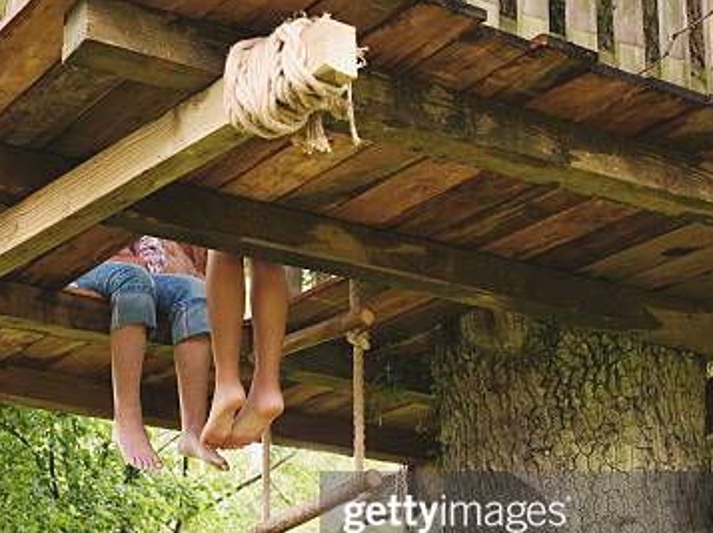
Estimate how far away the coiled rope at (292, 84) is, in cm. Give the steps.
Edges: (220, 79), (357, 79)
Actual span: about 21.5 cm
Span in the image = 357 - 220 = 137 px
Focal length: about 1350 px
Depth = focal length * actual span / span in the image = 1350 * 21.5 / 137 = 211.9 cm
